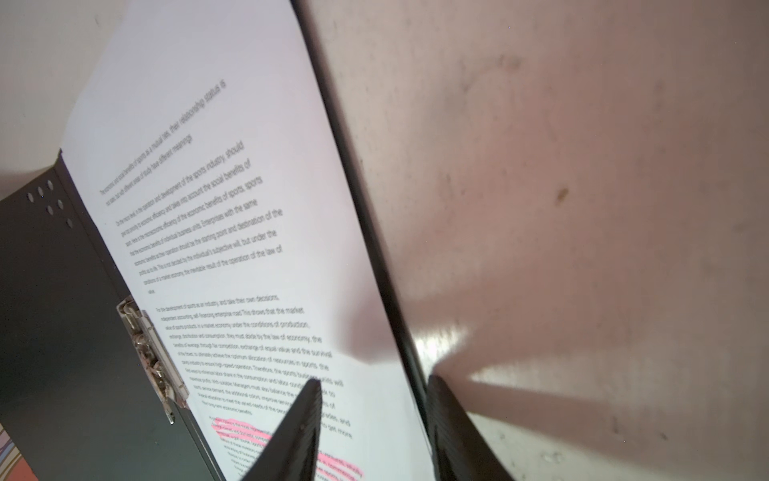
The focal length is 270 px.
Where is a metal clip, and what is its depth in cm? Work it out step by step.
Pixel: (156, 361)
Edges: (125, 299), (178, 405)
Size in the image = sqrt((178 - 125)**2 + (405 - 299)**2) = 119 px
Physical size ~ 9.5 cm
Depth = focal length * physical size / size in the image = 270 * 9.5 / 119 = 21.6 cm
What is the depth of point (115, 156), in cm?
15.0
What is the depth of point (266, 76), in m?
0.087
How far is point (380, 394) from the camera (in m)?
0.110
